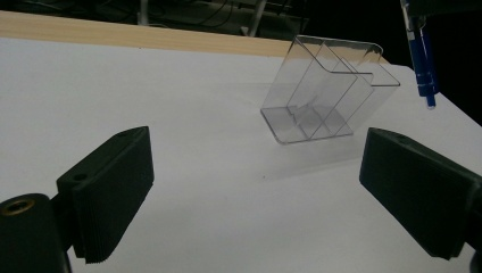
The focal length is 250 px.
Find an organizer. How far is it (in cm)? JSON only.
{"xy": [333, 83], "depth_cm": 22.6}
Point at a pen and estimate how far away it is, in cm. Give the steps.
Pixel: (418, 40)
Edges: (414, 17), (431, 108)
Size in the image = sqrt((431 - 414)^2 + (108 - 17)^2) = 93 px
Physical size: about 6.4 cm
Distance = focal length * physical size / size in the image = 250 * 6.4 / 93 = 17.2 cm
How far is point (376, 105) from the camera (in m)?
0.29
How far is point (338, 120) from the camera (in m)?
0.28
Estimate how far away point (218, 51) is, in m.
0.41
